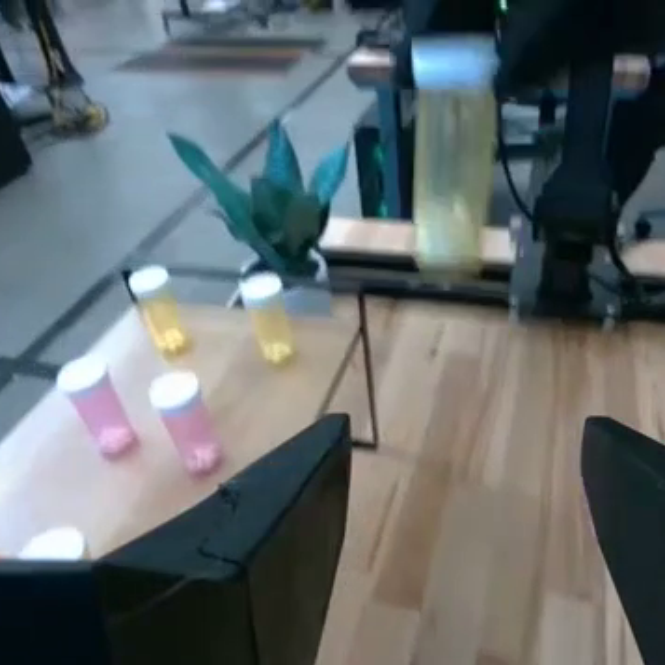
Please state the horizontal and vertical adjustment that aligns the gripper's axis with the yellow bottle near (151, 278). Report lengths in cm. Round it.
left by 20 centimeters; down by 5 centimeters

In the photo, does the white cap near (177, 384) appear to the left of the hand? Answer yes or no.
yes

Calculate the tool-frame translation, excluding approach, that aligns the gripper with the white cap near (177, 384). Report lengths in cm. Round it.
left by 15 centimeters; down by 8 centimeters

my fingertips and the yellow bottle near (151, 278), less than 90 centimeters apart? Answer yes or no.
yes

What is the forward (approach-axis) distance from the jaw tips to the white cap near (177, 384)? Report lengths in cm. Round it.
21 centimeters

